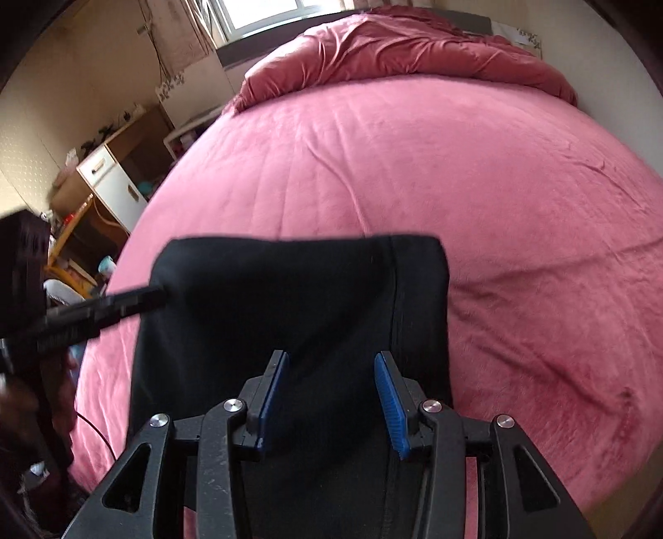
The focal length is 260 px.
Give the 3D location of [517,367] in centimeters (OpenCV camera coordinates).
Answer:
(16.5, 6.9, 16.9)

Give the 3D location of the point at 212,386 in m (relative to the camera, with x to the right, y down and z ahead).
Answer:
(-0.086, 0.073, 0.168)

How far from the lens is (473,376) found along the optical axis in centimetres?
17.8

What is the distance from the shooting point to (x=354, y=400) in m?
0.140

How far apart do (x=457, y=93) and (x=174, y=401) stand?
0.872 meters

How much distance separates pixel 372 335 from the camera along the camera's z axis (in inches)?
6.17

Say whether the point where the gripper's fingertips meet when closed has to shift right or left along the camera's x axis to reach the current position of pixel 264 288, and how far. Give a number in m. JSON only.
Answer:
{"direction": "left", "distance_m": 0.048}

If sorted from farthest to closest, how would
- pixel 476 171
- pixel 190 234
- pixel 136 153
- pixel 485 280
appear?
pixel 136 153 > pixel 190 234 > pixel 476 171 > pixel 485 280

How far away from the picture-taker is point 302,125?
0.501 m

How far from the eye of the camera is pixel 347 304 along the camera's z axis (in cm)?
17.1

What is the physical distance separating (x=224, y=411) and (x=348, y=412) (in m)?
0.087

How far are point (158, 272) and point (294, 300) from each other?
162 millimetres

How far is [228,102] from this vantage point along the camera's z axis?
132.9cm

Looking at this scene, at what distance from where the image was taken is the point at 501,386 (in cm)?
16.7

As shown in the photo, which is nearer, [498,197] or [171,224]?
[498,197]

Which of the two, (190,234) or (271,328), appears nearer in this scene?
(271,328)

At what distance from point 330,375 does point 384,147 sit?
1.179 feet

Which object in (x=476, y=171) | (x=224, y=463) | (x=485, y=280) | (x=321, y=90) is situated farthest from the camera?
(x=321, y=90)

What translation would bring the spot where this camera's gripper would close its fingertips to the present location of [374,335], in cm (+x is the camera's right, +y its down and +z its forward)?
(2.8, -0.7, 2.7)

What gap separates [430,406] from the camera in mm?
74

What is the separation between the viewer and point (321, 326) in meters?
0.170

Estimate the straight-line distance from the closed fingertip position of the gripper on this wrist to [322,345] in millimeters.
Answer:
35

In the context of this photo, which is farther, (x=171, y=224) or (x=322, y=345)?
(x=171, y=224)

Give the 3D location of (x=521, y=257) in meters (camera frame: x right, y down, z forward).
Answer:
(0.196, -0.031, 0.203)

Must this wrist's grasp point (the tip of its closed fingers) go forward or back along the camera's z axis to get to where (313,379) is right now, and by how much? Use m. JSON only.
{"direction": "forward", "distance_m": 0.025}

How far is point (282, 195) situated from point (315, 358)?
25.8cm

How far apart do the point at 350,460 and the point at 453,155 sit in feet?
1.302
